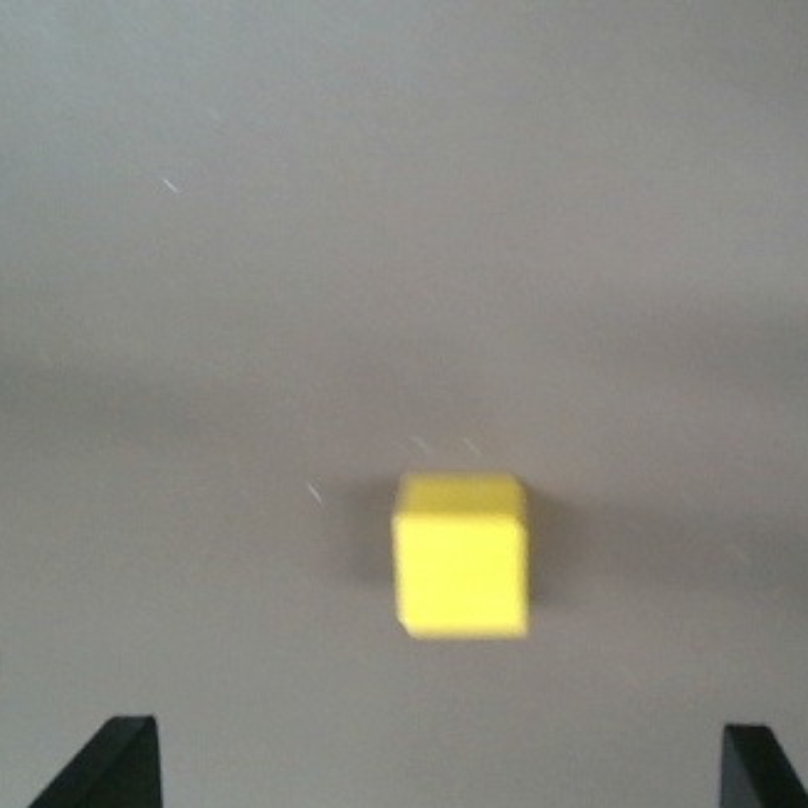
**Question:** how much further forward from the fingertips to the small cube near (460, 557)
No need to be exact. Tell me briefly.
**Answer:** 214 millimetres ahead.

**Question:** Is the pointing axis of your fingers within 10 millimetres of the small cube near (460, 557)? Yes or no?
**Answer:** No.

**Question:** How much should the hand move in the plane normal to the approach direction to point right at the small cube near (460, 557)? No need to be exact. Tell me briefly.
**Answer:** Move the gripper 8 millimetres left and 28 millimetres down.

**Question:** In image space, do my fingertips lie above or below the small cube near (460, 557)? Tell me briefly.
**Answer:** In the photo, the fingertips are below the small cube near (460, 557).

